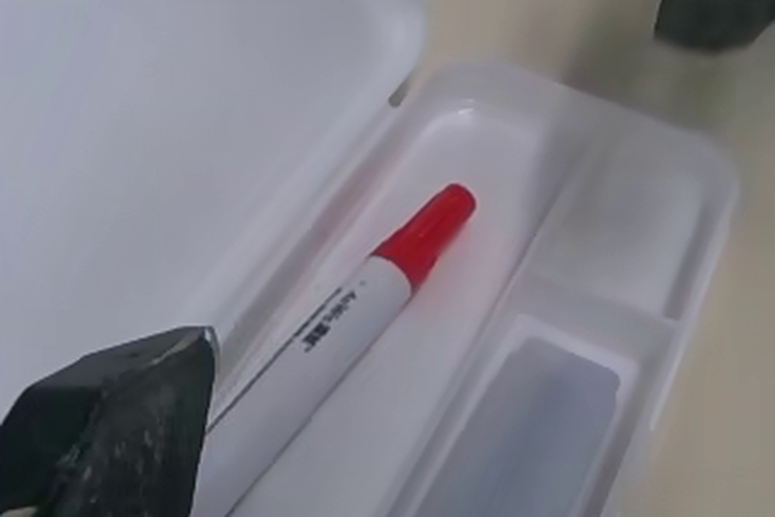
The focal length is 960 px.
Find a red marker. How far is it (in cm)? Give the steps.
Pixel: (276, 404)
Edges: (289, 341), (336, 382)
Apparent span = √((336 - 289)² + (382 - 341)²) = 62 px
Actual span ≈ 1.3 cm
Distance = focal length × actual span / apparent span = 960 × 1.3 / 62 = 20.1 cm
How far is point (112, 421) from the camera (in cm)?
7.6
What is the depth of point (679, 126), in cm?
26.7
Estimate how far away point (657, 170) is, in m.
0.255
